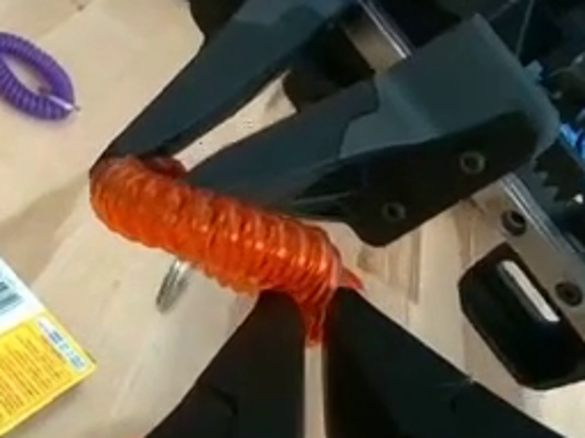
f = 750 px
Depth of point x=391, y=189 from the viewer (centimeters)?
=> 16.7 cm
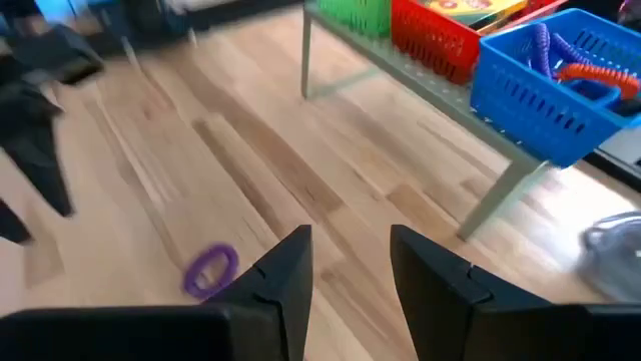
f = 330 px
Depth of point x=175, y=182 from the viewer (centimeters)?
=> 38.0 cm
